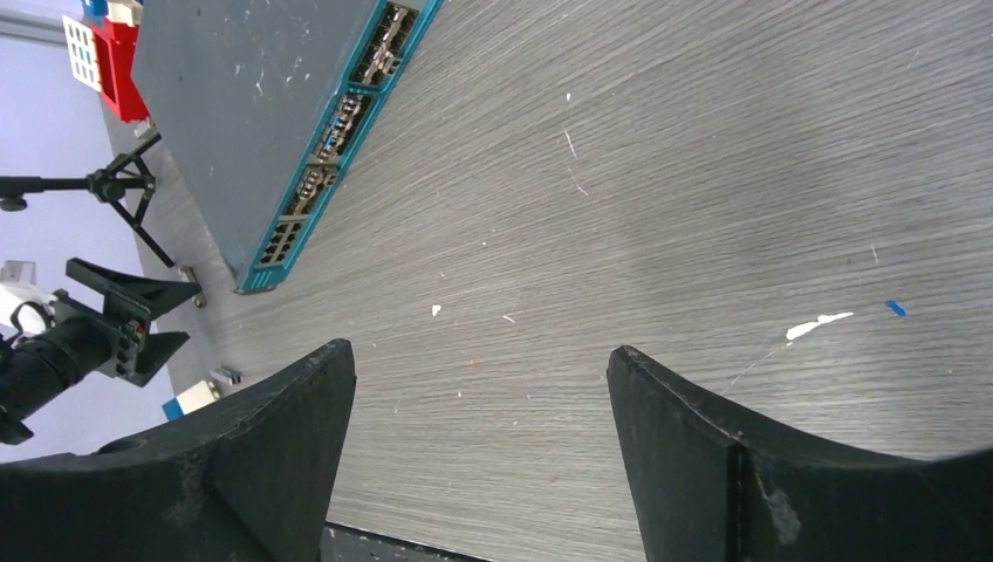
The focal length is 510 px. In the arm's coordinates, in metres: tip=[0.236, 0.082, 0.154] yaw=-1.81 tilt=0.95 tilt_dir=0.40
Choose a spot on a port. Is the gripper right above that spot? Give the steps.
Port: pixel (353, 105)
Going straight down, the gripper lands at: (662, 287)
Error right in the image ~ -0.207 m
Error up in the image ~ 0.108 m
Image right, in the arm's axes = (cos(yaw), sin(yaw)) = (cos(-1.81), sin(-1.81)) = (-0.237, -0.972)
Image up, in the arm's axes = (-sin(yaw), cos(yaw)) = (0.972, -0.237)
Move = error right * image right + error up * image up = -0.207 * (-0.237, -0.972) + 0.108 * (0.972, -0.237) = (0.154, 0.176) m
Goal = tip + move = (0.236, 0.082) + (0.154, 0.176) = (0.390, 0.258) m
Length of the move = sqrt(0.154**2 + 0.176**2) = 0.234 m
Lined up (within 0.02 m)? 0.234 >= 0.02, so no
